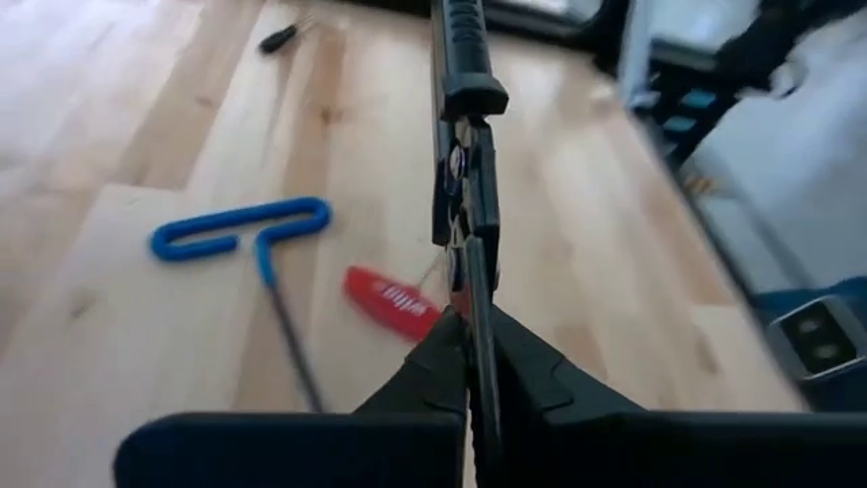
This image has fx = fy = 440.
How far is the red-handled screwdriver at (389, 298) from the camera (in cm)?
24.4
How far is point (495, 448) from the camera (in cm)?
7.1
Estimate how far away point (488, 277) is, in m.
0.084
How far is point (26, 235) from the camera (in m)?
0.232
